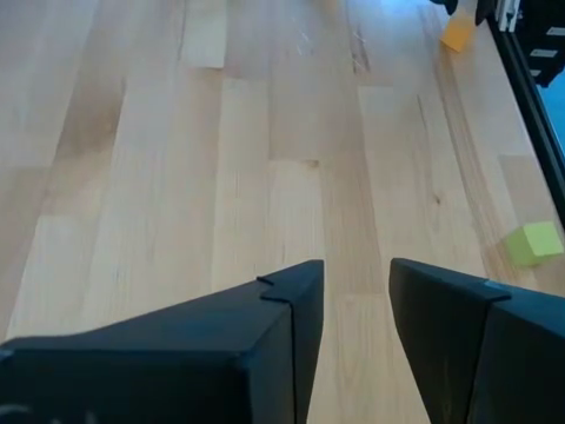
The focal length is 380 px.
pick left or right: which way must the orange block @ (460, 28) move to be horizontally centred in the image?
[A] right
[B] left
B
Which way, up or down in the image, would the orange block @ (460, 28) have to slide to end up at the green block @ (533, 242)?
[A] down
[B] up
A
Assess: is the green block @ (533, 242) narrow enough for a finger spread of 2.9 inches?
[A] Yes
[B] No
A
which way should the green block @ (533, 242) move sideways to be horizontally centered in the image? pick one please.
[A] right
[B] left
B
